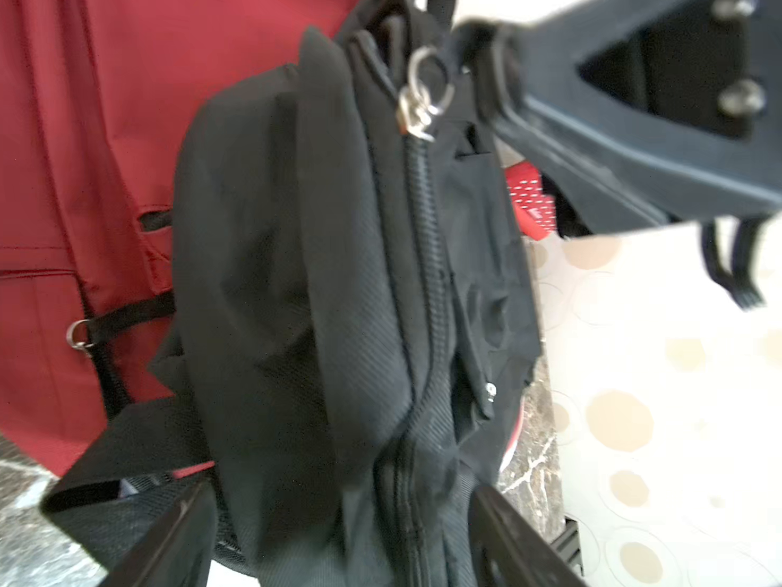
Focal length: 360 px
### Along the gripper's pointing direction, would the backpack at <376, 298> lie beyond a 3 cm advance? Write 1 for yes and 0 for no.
0

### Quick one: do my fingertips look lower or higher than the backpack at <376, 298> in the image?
lower

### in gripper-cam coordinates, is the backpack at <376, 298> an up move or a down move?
up

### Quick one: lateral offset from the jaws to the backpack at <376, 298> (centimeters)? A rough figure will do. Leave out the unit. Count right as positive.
1

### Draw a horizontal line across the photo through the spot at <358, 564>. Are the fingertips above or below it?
above

